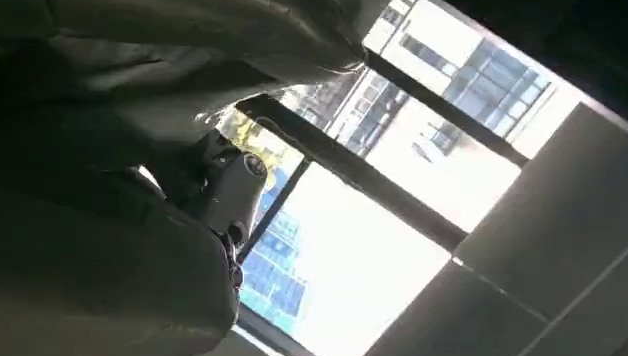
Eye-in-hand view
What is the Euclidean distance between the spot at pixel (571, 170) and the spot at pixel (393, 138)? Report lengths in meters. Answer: Best guess: 0.976 meters.
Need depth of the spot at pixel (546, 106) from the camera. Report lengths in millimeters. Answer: Its depth is about 2613 millimeters.
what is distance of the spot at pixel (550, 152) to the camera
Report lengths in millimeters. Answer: Maybe 2488 millimeters.
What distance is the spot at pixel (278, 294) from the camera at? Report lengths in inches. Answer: I'd estimate 120.2 inches.
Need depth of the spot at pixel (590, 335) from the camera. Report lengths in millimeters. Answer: 2645 millimeters.
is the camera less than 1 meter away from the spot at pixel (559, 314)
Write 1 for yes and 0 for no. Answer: 0
